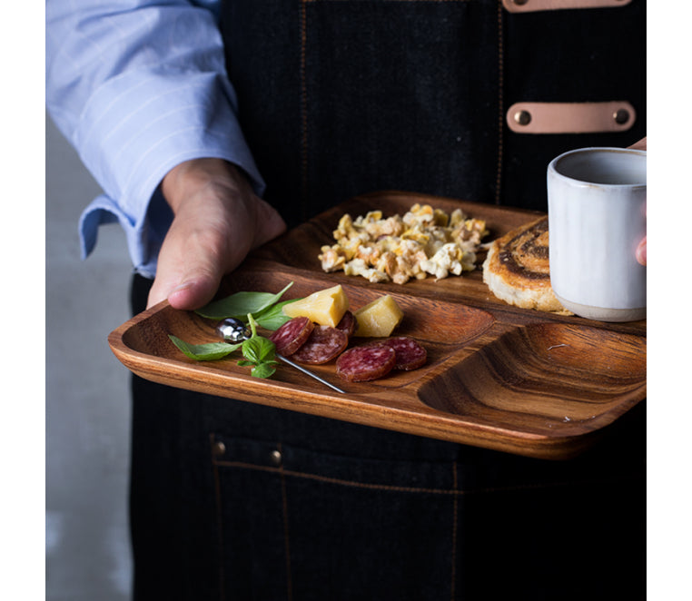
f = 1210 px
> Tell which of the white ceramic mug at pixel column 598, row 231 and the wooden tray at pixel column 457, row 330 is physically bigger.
Looks like the wooden tray.
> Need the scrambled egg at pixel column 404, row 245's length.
Maybe 105mm.
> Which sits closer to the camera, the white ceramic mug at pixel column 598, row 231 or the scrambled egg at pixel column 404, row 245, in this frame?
The white ceramic mug is closer to the camera.
